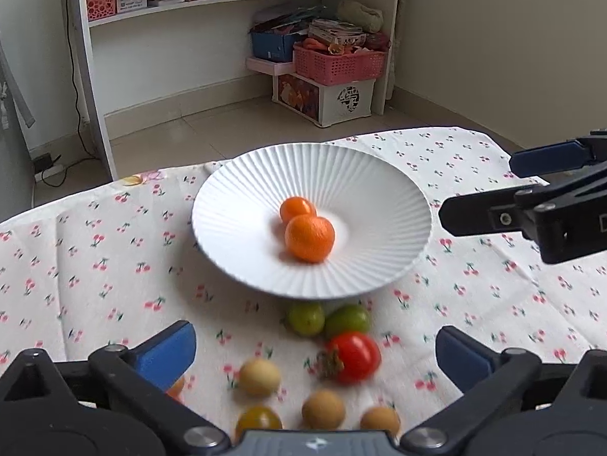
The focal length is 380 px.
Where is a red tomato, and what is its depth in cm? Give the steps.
Location: (351, 358)
Endpoints: (323, 357), (380, 357)
Apparent span = 380 − 323 = 57 px
Actual span ≈ 3.8 cm
Distance = focal length × actual span / apparent span = 380 × 3.8 / 57 = 25.3 cm
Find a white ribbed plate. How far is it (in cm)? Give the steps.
Location: (379, 214)
Endpoints: (192, 214), (431, 228)
Apparent span = √((431 − 192)² + (228 − 214)²) = 239 px
Actual span ≈ 20.4 cm
Distance = focal length × actual span / apparent span = 380 × 20.4 / 239 = 32.4 cm
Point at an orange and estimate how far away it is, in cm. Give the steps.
Location: (309, 234)
Endpoints: (285, 232), (333, 244)
Apparent span = √((333 − 285)² + (244 − 232)²) = 49 px
Actual span ≈ 4.1 cm
Distance = focal length × actual span / apparent span = 380 × 4.1 / 49 = 31.8 cm
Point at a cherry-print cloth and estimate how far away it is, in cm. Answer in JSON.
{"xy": [105, 264], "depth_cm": 30.9}
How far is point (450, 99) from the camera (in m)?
1.196
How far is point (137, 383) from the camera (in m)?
0.076
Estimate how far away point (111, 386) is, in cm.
7.4
